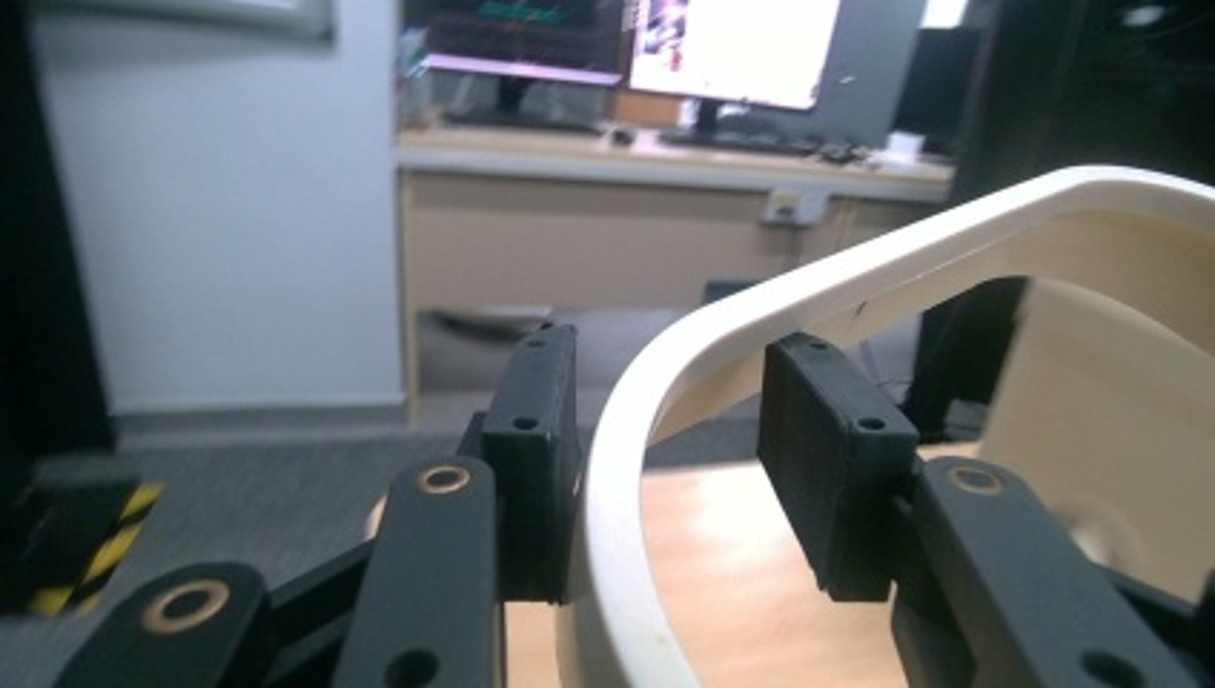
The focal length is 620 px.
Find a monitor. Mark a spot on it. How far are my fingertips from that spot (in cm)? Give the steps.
Where the fingertips would meet: at (662, 385), depth ≈ 11.4 cm
Monitor: at (723, 50), depth ≈ 177.4 cm
Forward = object depth - fingertip depth = 177.4 - 11.4 = 166.0 cm
Right of the fingertips ≈ 31.6 cm
Down from the fingertips ≈ -84.8 cm
Straight-line distance = √(forward² + right² + down²) = √(166.0² + 31.6² + (-84.8)²) = 189.1 cm
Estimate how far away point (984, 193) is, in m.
1.43
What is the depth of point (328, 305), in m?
1.44
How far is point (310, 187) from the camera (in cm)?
131.7
